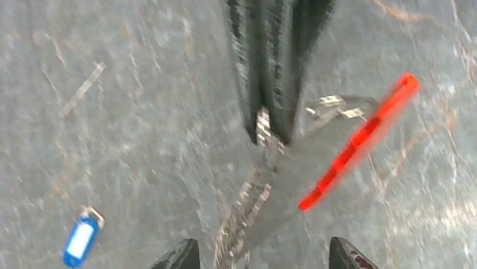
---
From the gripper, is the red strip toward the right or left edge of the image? right
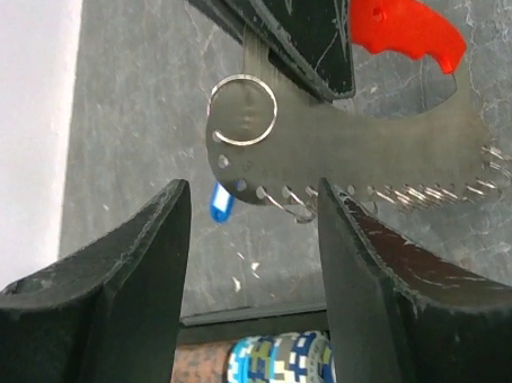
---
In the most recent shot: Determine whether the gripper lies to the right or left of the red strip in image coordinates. left
